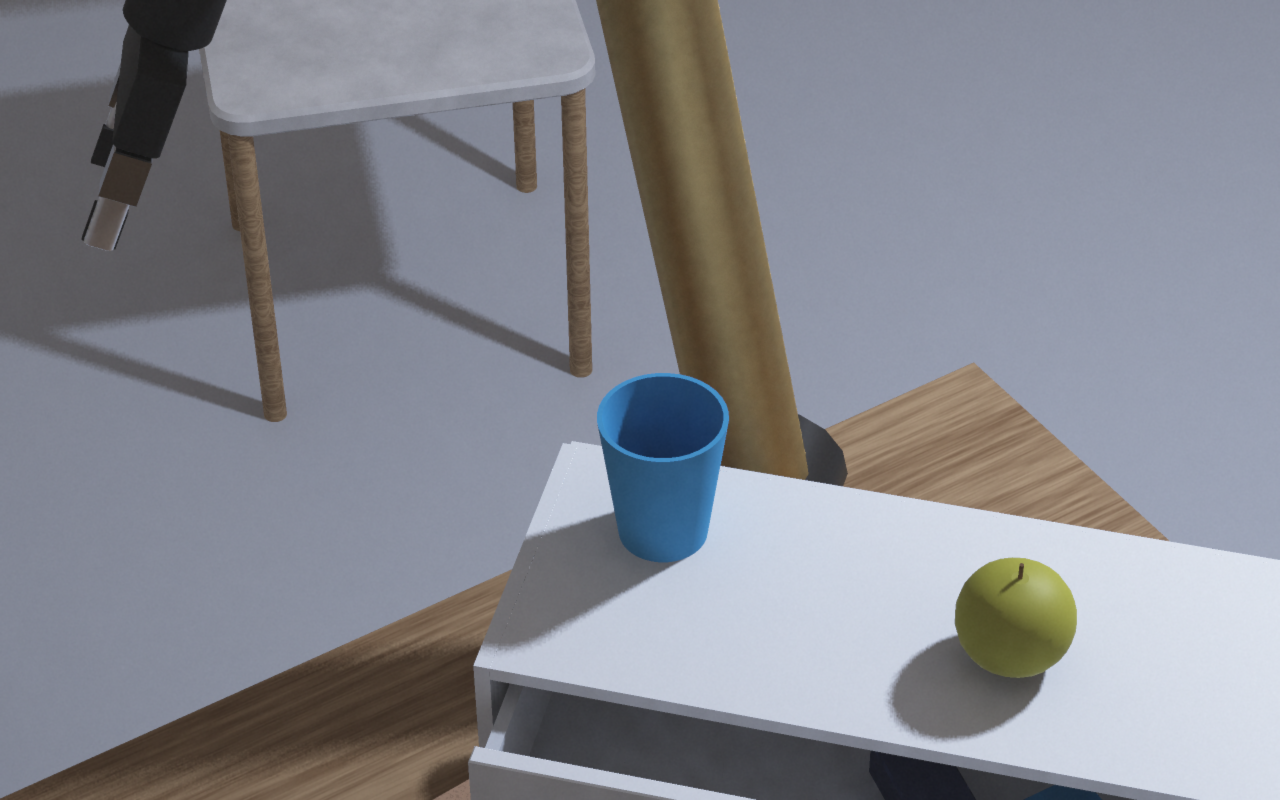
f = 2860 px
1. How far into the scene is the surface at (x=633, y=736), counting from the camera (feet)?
5.4 ft.
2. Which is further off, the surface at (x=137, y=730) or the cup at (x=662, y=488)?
The surface at (x=137, y=730).
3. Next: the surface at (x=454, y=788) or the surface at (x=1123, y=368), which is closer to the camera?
The surface at (x=454, y=788).
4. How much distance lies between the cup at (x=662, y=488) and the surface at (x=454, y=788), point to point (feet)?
1.7 ft.
